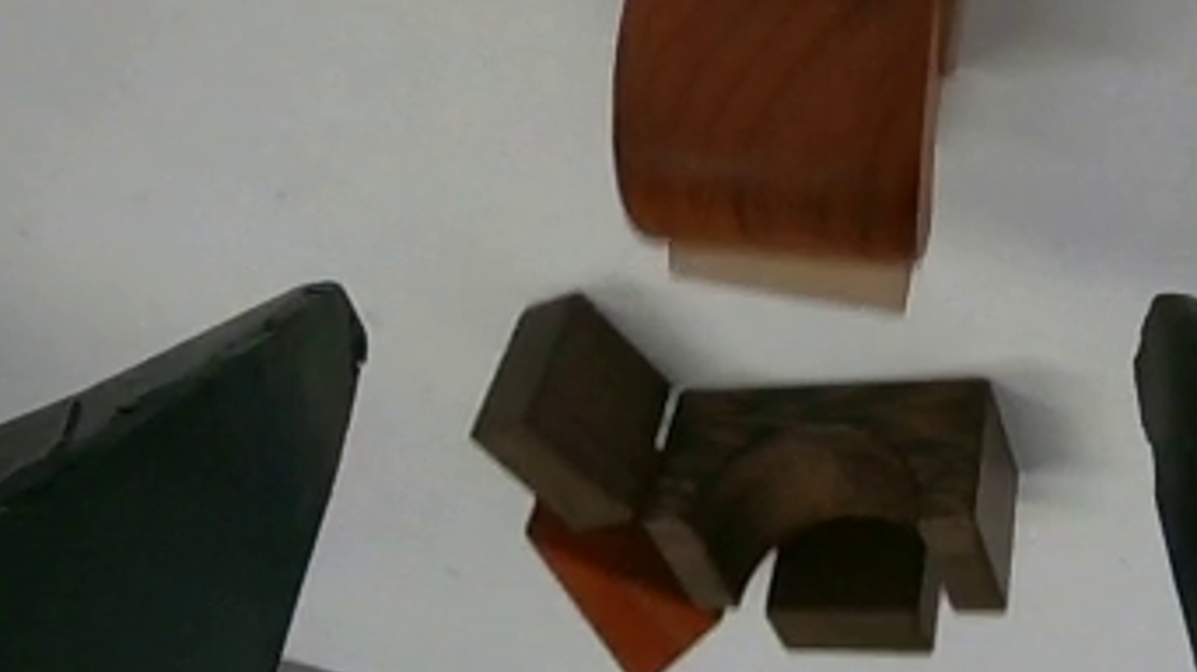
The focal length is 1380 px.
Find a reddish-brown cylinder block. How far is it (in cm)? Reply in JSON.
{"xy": [775, 68], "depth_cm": 12.8}
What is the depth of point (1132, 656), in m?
0.30
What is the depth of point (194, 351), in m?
0.12
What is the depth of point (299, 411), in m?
0.13
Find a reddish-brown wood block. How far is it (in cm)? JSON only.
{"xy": [617, 579], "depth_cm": 25.6}
